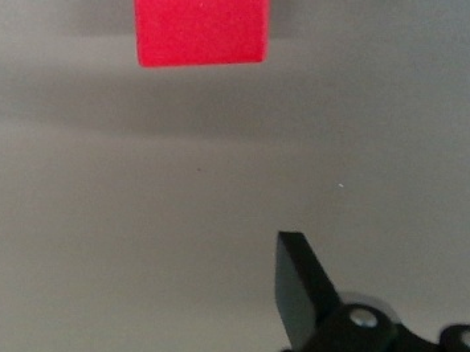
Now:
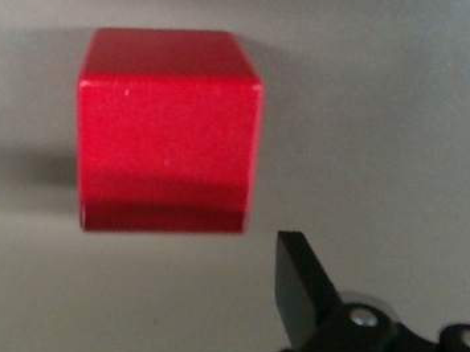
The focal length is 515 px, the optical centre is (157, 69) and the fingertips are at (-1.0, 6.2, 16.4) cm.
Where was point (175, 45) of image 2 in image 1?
out of view
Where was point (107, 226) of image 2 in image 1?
[158, 62]
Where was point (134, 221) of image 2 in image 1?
[178, 54]
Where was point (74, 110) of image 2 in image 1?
out of view
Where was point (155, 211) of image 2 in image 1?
[194, 45]
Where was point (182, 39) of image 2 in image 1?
out of view
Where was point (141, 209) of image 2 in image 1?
[183, 44]
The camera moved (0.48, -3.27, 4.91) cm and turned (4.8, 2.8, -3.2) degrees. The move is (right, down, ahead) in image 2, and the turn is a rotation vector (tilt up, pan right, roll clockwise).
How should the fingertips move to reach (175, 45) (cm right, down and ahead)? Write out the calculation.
Same point in image 1: out of view, so can't triangulate
Depth ≈ 16.2 cm
Right of the camera = (x - centre x) · depth / focal length = (175 - 157) · 16.2 / 515 = 0.6 cm
Down from the camera = (y - centre y) · depth / focal length = (45 - 69) · 16.2 / 515 = -0.8 cm
Offset = (right, down, depth) - fingertips = (0.6, -0.8, 16.2) - (-1.0, 6.2, 16.4) = (1.6, -7.0, -0.2) cm
Would the fingertips close on that exact spot? no
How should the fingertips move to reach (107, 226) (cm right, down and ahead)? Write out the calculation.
Same point in image 1: (158, 62)
Lens distortion: small
Without the rotation = (158, 62) rotated by (-4.8, -2.8, 3.2) degrees = (132, 105)
Parallax in y = 105 - 226 = -121 px
Pixels from centre = 105 - 69 = 36 px
Depth = (focal length · move down - pixels from centre · move ahead) / parallax = (515 · (-3.27) - 36 · 4.91) / (-121) = (-1684.05 - 176.76) / (-121) = -1860.81 / (-121) = 15.4 cm
Right of the camera = (x - centre x) · depth / focal length = (107 - 157) · 15.4 / 515 = -1.5 cm
Down from the camera = (y - centre y) · depth / focal length = (226 - 69) · 15.4 / 515 = 4.7 cm
Offset = (right, down, depth) - fingertips = (-1.5, 4.7, 15.4) - (-1.0, 6.2, 16.4) = (-0.5, -1.5, -1.0) cm
Would the fingertips close on that exact spot? maybe
